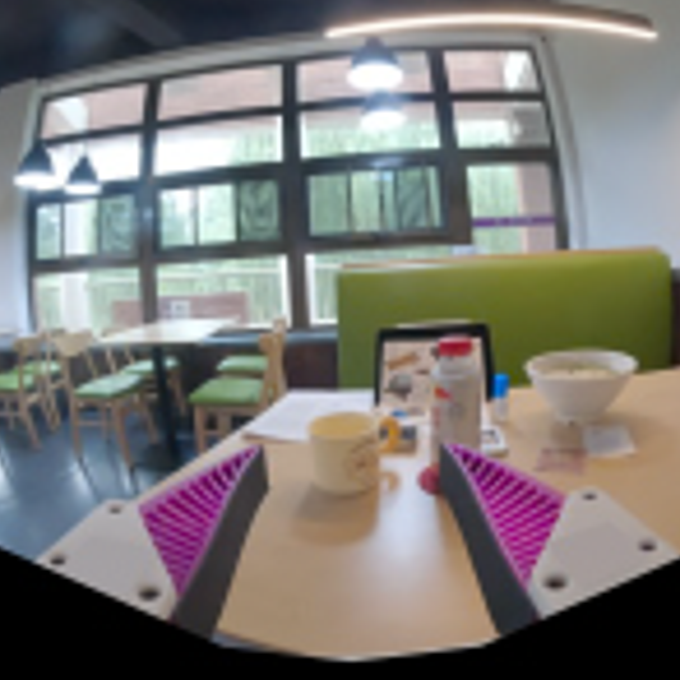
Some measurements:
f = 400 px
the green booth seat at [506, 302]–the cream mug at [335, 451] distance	1.0 m
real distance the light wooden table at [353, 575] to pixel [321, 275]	3.1 m
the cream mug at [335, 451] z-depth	0.5 m
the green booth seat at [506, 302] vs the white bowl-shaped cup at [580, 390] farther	the green booth seat
